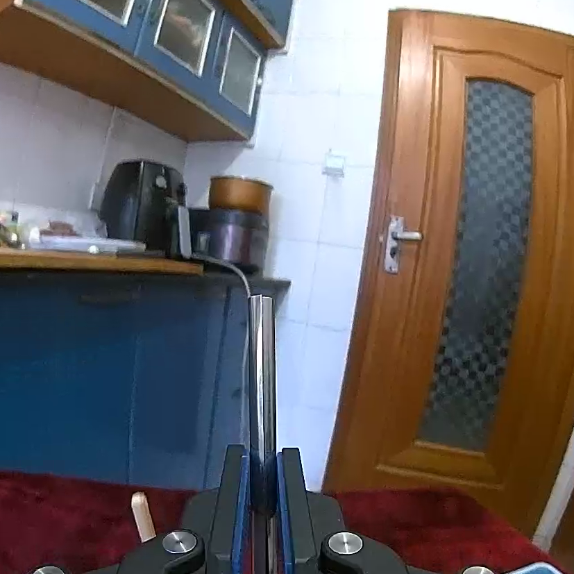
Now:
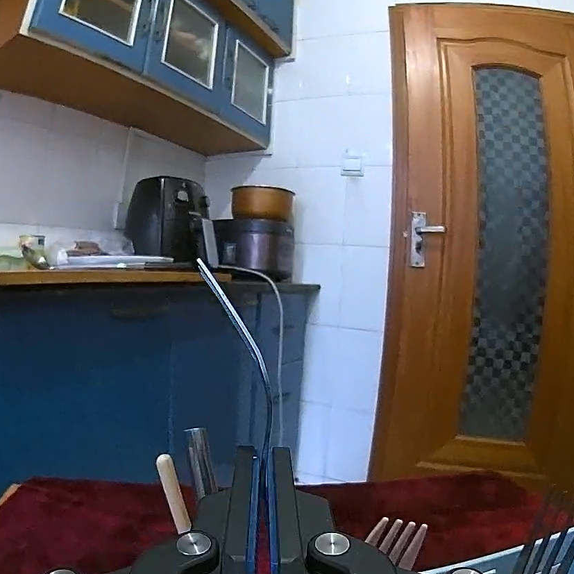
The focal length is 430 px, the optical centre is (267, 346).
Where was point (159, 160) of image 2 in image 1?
[140, 143]
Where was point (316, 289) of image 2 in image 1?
[286, 285]
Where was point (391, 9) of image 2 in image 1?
[391, 13]
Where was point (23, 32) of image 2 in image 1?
[18, 3]
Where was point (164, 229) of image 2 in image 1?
[139, 214]
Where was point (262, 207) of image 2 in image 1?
[239, 199]
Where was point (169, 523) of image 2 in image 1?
[130, 524]
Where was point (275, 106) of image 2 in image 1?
[262, 98]
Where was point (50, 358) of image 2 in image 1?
[16, 342]
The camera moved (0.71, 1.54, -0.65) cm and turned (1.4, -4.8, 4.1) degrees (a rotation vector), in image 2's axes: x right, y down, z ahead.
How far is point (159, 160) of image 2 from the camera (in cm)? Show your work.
Same point in image 1: (140, 143)
Lens distortion: too large to triangulate
Depth by eye: about 143.7 cm
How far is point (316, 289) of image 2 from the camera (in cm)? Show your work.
Same point in image 1: (286, 285)
Lens distortion: small
With the camera's turn undone = (286, 285) rotated by (-1.4, 4.8, -4.1) degrees = (318, 293)
Disparity in y = 293 - 289 = 4 px, too small to triangulate
Depth by eye: about 154.4 cm
